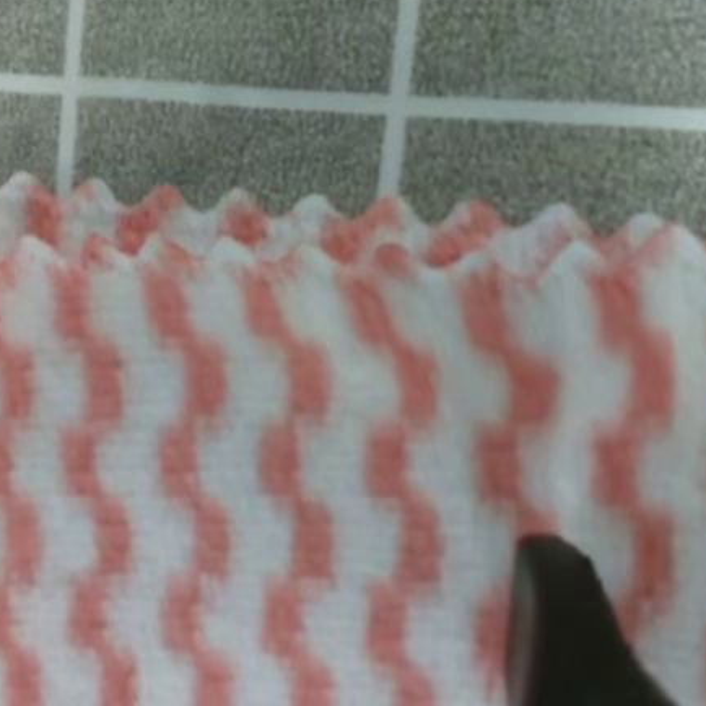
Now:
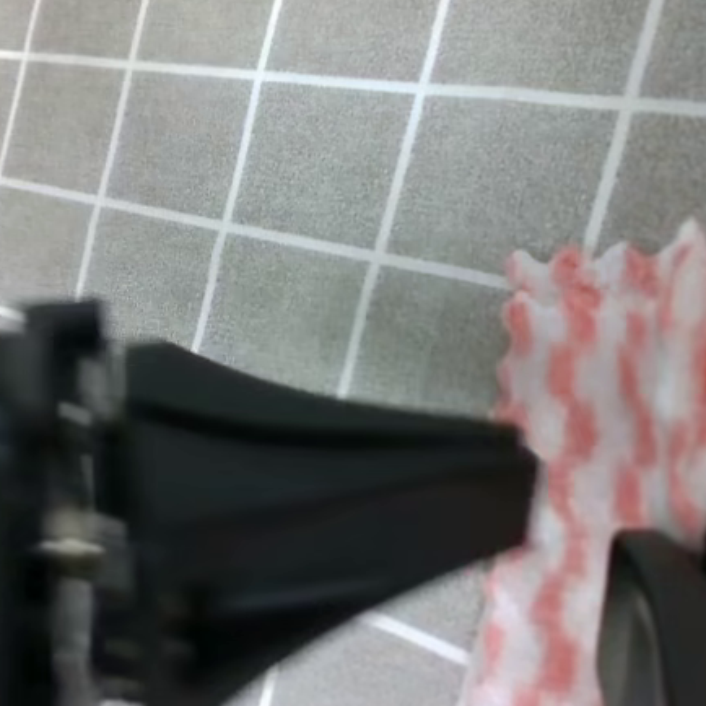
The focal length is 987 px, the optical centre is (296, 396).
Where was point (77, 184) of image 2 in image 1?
out of view
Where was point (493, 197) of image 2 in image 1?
out of view
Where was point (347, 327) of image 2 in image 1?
out of view
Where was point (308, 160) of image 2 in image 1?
out of view
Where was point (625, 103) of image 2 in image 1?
out of view
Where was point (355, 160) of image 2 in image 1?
out of view
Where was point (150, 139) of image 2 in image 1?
out of view
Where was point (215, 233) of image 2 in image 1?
out of view
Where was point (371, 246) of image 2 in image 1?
out of view
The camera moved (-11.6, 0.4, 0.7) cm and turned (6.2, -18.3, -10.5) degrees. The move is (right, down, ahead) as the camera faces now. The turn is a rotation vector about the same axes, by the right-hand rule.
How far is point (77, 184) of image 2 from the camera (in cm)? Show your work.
In image 1: out of view, so can't triangulate
Depth by eye: about 28.3 cm
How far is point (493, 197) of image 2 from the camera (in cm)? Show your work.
In image 1: out of view, so can't triangulate
Depth by eye: about 20.8 cm
